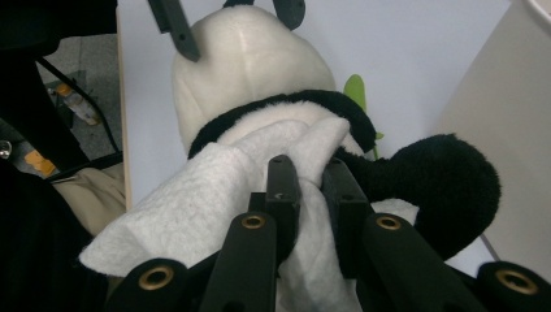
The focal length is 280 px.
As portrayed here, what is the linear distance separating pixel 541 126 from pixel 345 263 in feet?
0.50

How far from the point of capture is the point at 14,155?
1.12 meters

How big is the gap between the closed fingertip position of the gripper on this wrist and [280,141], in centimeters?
1.7

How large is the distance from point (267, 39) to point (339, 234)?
13.7cm

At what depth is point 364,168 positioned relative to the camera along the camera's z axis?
11.9 centimetres

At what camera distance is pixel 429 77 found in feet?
1.03

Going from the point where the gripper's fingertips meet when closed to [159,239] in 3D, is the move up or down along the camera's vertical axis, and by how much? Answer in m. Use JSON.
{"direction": "down", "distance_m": 0.019}

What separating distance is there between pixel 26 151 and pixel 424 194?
147.2cm

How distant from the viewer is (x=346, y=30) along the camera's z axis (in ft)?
1.19

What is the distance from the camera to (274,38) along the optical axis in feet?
0.58

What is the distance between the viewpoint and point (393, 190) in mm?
102

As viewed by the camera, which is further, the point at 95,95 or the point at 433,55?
the point at 95,95

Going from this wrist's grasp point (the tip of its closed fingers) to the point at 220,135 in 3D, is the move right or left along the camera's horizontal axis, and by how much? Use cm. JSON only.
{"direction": "left", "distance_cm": 4.0}

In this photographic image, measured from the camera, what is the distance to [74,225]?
0.34 metres

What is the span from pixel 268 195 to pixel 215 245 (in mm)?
26

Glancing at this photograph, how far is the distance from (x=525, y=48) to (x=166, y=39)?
37.5 cm

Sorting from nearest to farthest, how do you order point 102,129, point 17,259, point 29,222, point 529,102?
1. point 529,102
2. point 17,259
3. point 29,222
4. point 102,129

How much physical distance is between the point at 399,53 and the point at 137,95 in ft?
1.03

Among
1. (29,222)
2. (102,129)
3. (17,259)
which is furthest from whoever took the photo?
(102,129)

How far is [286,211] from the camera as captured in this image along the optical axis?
7.5cm

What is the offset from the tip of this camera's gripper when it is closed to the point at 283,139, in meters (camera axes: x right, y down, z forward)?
(-0.005, -0.014, 0.011)

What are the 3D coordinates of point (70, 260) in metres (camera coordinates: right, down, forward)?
(-0.227, 0.116, 0.310)

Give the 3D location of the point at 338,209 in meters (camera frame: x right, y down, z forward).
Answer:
(0.017, 0.014, 0.076)

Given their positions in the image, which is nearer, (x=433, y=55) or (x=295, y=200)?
(x=295, y=200)

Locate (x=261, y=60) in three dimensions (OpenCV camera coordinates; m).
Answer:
(-0.008, -0.058, 0.172)

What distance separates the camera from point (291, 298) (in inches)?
2.86
